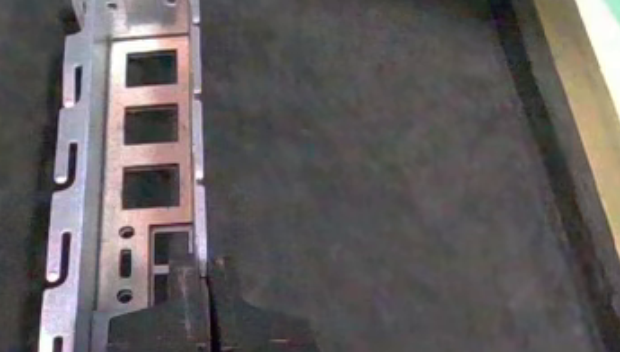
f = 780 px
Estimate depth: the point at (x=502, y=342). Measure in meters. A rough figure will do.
0.28 meters

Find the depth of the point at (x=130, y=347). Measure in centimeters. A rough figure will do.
13 centimeters

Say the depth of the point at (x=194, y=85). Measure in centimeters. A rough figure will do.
19 centimeters

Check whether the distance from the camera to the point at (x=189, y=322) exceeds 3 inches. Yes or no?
Yes

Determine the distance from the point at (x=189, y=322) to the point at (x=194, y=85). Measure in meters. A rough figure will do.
0.07 meters

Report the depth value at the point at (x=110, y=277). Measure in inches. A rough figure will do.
7 inches

